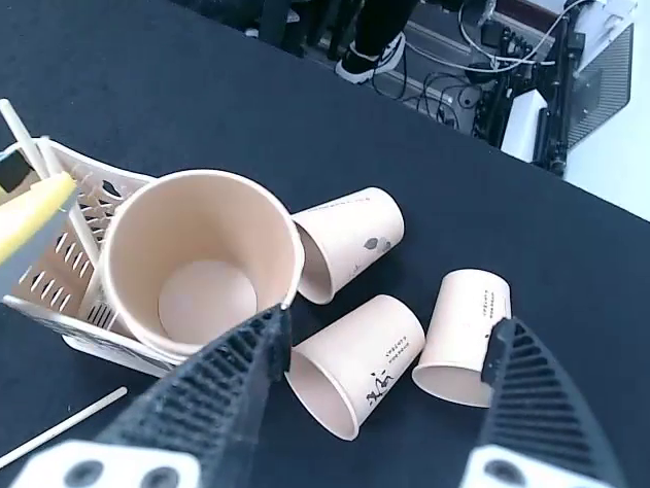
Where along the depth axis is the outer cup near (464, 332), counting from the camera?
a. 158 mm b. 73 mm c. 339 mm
c. 339 mm
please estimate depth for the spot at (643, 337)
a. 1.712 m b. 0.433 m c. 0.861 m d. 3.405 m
b. 0.433 m
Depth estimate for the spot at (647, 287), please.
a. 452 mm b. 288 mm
a. 452 mm
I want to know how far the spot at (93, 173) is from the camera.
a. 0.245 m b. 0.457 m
a. 0.245 m
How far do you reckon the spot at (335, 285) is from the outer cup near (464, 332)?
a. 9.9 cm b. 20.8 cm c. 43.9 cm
a. 9.9 cm
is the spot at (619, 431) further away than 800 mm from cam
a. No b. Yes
a. No
